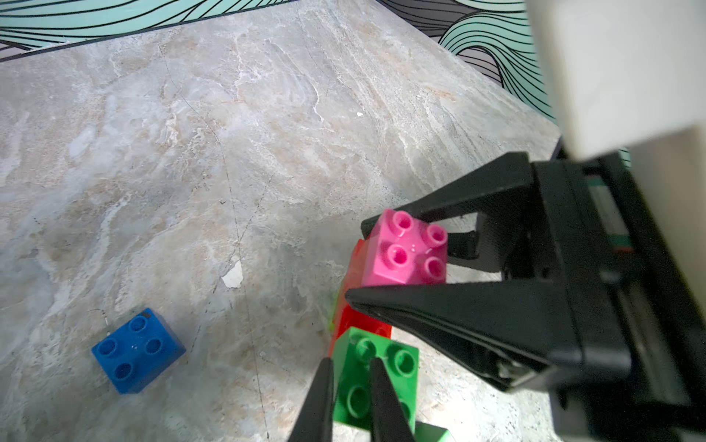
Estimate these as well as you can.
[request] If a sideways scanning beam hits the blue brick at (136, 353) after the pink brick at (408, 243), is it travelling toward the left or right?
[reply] left
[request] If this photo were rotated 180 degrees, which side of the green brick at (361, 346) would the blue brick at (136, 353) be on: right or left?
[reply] right
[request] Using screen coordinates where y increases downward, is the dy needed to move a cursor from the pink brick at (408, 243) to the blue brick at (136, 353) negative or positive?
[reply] positive
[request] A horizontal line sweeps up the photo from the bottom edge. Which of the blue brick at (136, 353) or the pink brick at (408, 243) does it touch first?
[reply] the blue brick
